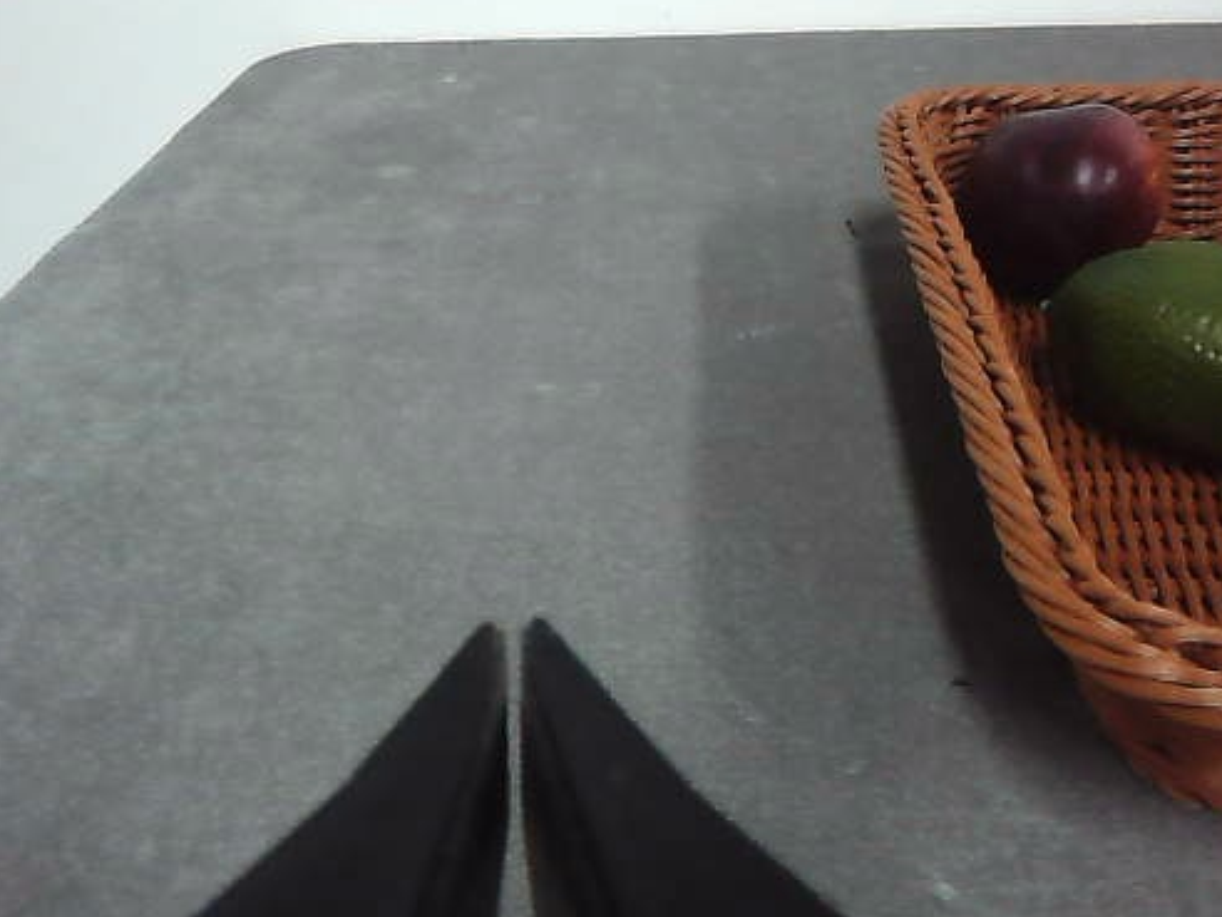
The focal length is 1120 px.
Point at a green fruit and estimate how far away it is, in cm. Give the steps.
Position in the image: (1168, 331)
Edge pixels: (1169, 242), (1169, 446)
Size in the image = 446 - 242 = 204 px
Physical size ≈ 5.5 cm
Depth = focal length × physical size / size in the image = 1120 × 5.5 / 204 = 30.2 cm
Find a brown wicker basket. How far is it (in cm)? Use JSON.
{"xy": [1151, 562], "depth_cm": 27.5}
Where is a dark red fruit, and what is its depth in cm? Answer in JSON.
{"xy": [1061, 190], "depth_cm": 35.4}
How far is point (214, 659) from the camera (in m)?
0.280
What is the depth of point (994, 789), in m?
0.236
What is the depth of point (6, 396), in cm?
39.1
